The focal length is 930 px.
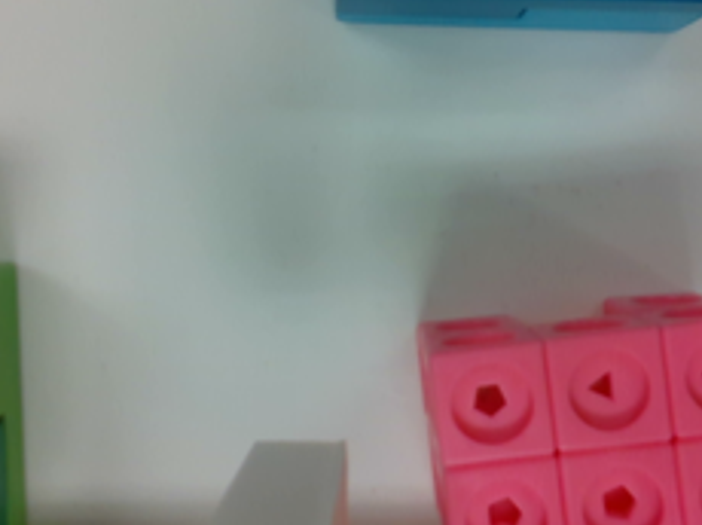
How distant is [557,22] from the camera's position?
184mm

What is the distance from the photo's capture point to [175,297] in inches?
7.68

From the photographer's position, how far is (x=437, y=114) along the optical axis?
0.192 meters

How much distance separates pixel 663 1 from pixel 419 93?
0.169ft

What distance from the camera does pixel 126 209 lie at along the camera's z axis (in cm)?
19.4

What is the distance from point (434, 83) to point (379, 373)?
61 millimetres

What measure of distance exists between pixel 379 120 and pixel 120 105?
0.053m

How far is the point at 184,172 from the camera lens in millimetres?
194

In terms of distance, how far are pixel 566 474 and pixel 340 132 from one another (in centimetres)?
8.1

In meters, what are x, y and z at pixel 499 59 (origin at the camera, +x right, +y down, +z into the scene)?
(0.031, -0.042, 0.191)

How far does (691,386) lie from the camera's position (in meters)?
0.158

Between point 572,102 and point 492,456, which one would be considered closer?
point 492,456

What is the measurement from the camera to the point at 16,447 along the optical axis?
19.3 cm

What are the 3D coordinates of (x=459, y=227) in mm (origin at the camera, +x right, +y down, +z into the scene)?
(23, -7, 193)

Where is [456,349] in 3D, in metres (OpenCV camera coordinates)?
(0.018, 0.015, 0.161)

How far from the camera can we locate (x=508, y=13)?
17.8cm

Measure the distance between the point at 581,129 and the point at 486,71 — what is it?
23mm

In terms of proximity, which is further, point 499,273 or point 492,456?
point 499,273

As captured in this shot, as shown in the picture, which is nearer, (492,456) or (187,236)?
(492,456)

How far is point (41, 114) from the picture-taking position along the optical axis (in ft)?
0.635
